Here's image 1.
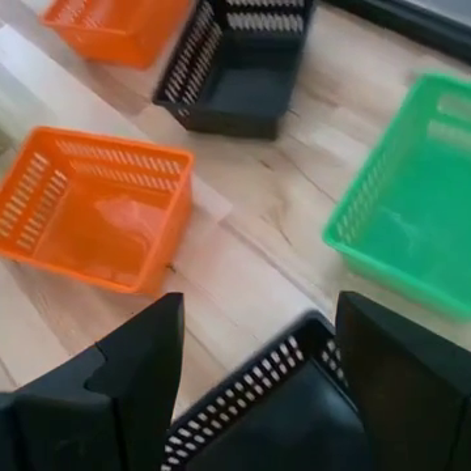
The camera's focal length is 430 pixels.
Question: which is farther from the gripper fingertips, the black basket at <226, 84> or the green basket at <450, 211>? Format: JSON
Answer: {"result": "black basket"}

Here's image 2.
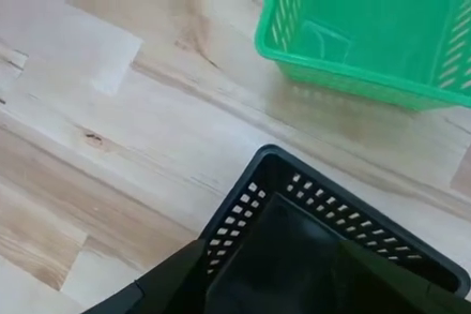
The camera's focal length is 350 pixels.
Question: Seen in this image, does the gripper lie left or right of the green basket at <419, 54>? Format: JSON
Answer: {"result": "left"}

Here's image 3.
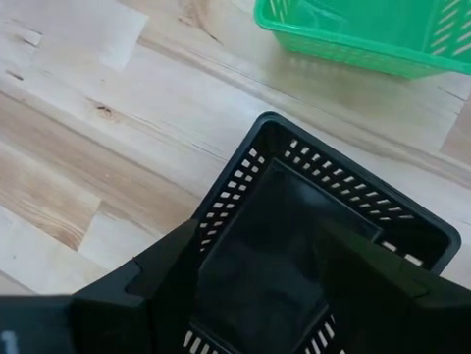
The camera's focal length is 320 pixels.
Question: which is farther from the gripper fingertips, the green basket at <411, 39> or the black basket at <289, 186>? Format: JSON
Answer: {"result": "green basket"}

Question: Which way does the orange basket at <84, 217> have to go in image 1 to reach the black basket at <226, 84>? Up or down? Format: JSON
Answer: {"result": "up"}

